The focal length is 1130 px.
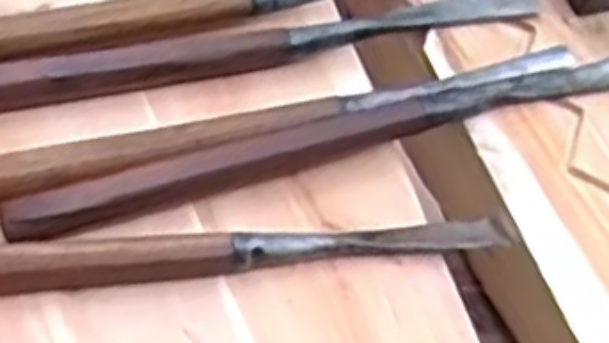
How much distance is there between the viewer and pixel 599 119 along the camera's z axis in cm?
45.1

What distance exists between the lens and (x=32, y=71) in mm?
443

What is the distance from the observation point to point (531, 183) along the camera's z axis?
43.3 cm

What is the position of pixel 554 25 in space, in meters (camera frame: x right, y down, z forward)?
(0.105, -0.061, 0.480)

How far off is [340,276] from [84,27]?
147 mm

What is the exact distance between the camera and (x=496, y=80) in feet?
1.490

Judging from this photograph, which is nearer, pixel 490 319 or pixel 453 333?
pixel 453 333

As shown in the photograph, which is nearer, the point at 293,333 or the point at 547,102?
the point at 293,333

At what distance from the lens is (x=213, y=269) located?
406 mm

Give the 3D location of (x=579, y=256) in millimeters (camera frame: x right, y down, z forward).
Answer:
(101, 31, 417)

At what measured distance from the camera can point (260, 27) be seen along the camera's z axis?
1.541 feet

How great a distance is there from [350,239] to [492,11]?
0.410ft

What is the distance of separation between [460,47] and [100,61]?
149mm

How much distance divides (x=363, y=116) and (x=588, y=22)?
0.114 meters

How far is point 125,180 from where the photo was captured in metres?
0.418

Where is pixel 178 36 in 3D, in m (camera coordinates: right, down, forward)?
(-0.051, -0.055, 0.462)

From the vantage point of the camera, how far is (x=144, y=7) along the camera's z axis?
464 mm

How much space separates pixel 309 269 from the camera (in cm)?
41.3

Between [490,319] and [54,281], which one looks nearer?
[54,281]

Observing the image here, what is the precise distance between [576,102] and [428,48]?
64 millimetres

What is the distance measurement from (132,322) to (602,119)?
0.200 meters
